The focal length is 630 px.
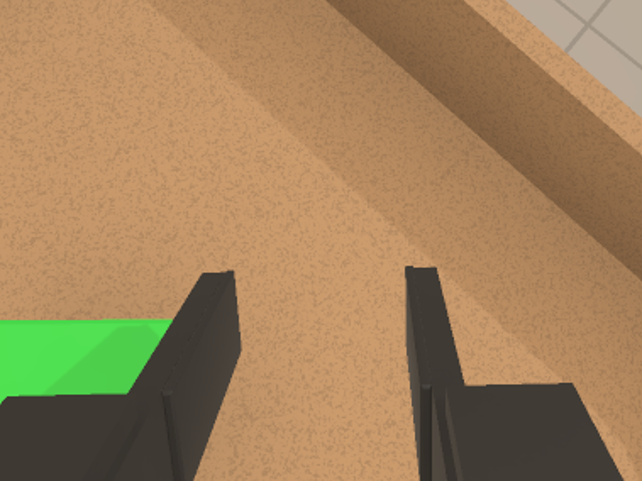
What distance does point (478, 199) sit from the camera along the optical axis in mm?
177

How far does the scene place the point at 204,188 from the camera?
171 millimetres

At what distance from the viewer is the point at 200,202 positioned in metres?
0.170

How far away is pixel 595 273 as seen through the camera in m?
0.175

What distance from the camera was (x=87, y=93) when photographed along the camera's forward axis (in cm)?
17.4

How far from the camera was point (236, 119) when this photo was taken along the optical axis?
0.176 metres

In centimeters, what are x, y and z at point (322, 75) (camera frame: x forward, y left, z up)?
(18.1, -0.1, 4.8)

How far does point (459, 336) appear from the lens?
168 millimetres

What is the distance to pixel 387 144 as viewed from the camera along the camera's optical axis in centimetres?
17.8

